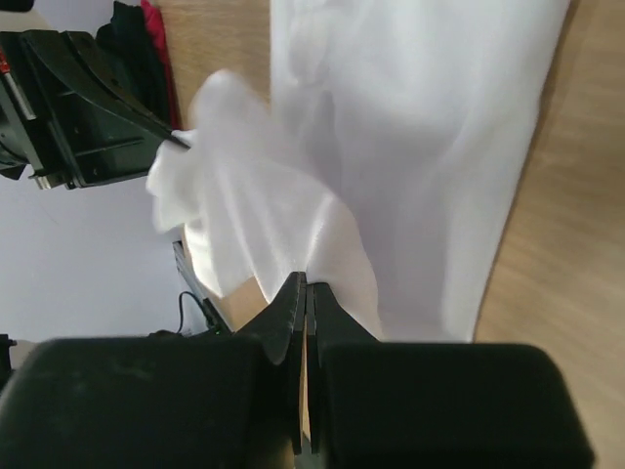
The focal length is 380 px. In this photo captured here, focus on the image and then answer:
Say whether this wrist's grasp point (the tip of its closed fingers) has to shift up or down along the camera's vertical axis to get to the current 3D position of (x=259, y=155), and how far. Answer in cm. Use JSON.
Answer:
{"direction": "up", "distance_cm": 6.4}

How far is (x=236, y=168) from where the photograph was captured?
0.765 ft

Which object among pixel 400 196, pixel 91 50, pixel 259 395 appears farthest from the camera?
pixel 91 50

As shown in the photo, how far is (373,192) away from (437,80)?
3.06 inches

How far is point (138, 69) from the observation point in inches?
20.57

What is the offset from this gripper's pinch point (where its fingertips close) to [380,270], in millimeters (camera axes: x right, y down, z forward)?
(48, 7, 112)

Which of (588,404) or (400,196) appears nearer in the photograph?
(588,404)

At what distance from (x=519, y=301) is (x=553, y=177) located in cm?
6.3

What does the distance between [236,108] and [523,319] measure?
199 mm

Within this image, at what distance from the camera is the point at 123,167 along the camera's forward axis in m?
0.270

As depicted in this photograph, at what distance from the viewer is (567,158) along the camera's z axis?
0.491 ft

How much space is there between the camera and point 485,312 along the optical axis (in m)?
0.204

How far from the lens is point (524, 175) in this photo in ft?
0.544

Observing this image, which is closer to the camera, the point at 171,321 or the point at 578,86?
the point at 578,86

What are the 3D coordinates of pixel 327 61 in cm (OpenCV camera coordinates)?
(0.9, -11.2, 24.7)

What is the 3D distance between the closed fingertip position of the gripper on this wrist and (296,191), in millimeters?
77

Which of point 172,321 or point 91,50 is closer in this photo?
point 91,50

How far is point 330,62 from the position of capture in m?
0.245

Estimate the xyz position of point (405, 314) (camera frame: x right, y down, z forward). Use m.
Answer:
(0.061, 0.053, 0.253)

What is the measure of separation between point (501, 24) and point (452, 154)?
0.060m

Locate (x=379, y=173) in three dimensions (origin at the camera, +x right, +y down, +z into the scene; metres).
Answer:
(0.040, -0.037, 0.232)

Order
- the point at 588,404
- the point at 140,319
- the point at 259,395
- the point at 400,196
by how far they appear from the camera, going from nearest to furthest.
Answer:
1. the point at 259,395
2. the point at 588,404
3. the point at 400,196
4. the point at 140,319

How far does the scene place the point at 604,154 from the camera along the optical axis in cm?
13.9

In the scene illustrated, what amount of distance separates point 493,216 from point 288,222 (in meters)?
0.106

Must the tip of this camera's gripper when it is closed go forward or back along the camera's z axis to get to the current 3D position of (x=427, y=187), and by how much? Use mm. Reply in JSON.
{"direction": "forward", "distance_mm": 61}

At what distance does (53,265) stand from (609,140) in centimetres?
90.5

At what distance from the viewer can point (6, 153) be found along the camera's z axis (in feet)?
0.902
